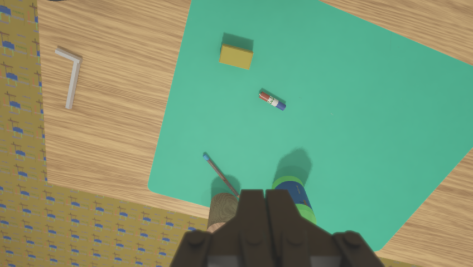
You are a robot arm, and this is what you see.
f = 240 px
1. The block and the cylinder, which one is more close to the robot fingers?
the block
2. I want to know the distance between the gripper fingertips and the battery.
11.4 inches
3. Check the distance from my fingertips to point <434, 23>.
15.4 inches
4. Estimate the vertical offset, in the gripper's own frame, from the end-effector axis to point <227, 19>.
up: 2.2 inches
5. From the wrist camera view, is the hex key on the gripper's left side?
yep
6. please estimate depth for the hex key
13.8 inches
